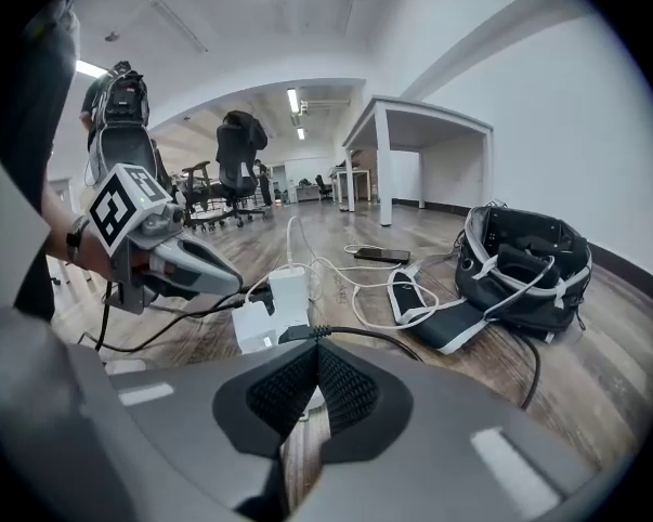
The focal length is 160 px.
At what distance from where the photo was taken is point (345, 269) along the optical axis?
43.6 centimetres

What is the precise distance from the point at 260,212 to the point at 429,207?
79.33 inches

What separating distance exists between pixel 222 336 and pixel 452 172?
199.6 centimetres

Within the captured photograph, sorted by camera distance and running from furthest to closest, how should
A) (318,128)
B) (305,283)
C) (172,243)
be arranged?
(318,128) > (305,283) > (172,243)

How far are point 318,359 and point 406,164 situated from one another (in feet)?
8.389

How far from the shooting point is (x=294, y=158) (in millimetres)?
5166

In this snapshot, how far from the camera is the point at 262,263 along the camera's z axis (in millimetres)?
533

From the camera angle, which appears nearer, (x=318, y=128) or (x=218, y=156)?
(x=218, y=156)

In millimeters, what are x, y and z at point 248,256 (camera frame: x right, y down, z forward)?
(-320, -20, 630)

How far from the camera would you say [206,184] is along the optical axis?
151.2 centimetres

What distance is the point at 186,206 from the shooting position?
1490 millimetres

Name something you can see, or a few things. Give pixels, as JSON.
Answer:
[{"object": "black bag", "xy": [521, 269]}]

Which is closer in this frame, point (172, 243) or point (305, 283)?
point (172, 243)

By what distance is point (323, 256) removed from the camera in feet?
1.808

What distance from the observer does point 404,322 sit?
0.666 feet

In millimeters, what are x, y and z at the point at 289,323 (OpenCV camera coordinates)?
(-52, 89, 220)

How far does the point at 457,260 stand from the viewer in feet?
1.384

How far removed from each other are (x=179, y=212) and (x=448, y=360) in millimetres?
382
